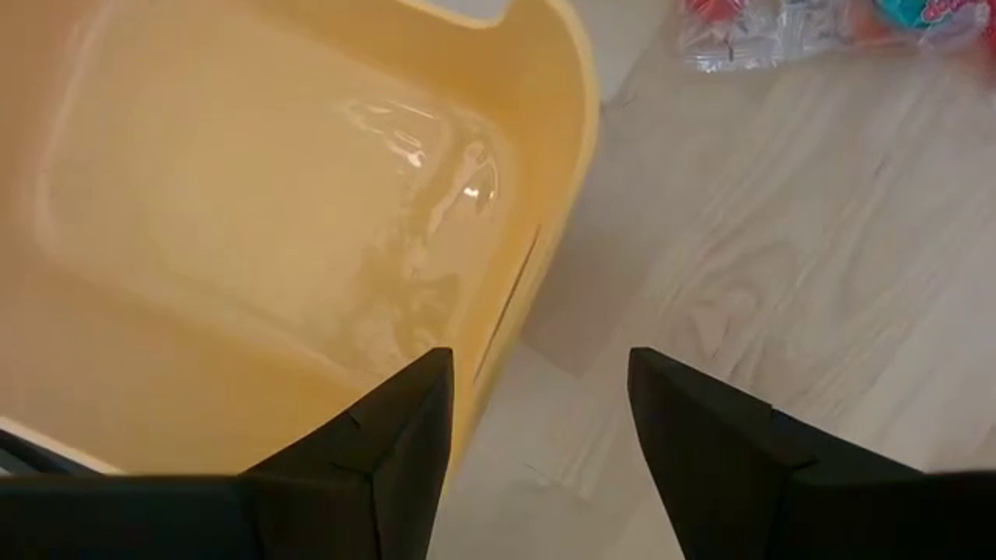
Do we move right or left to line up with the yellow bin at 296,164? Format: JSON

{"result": "left"}

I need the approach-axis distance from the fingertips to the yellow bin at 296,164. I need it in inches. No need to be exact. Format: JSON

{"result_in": 4}

